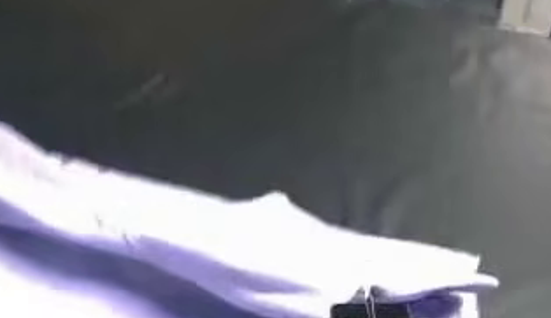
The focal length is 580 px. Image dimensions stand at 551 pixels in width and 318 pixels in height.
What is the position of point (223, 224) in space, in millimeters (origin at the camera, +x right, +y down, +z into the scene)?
(-28, 36, 327)

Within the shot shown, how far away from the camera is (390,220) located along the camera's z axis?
35.7 centimetres

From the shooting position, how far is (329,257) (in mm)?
303

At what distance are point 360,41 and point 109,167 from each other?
248mm

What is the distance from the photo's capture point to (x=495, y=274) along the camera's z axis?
0.33 meters

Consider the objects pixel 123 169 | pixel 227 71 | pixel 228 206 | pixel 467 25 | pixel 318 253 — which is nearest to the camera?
pixel 318 253

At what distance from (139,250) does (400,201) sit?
16.4 cm

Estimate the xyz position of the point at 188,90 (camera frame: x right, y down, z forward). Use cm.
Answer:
(-6.5, -5.3, 45.9)

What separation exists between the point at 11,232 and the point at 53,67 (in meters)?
0.18

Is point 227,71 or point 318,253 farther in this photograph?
point 227,71

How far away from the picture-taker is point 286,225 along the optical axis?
32.9 centimetres

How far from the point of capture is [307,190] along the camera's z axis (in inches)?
14.88

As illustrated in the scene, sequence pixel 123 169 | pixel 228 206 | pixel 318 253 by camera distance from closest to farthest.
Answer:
pixel 318 253, pixel 228 206, pixel 123 169

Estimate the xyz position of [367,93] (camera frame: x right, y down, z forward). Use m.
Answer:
(0.074, -0.051, 0.457)

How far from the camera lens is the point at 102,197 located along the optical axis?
1.156ft

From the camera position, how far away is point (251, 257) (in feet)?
0.98

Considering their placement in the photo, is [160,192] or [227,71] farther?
[227,71]

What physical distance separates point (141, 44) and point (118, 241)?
232mm

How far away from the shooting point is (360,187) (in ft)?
1.25

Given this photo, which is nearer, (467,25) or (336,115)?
(336,115)

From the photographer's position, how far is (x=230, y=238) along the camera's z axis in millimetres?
314

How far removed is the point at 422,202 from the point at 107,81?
0.26 m

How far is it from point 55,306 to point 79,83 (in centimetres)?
20.8
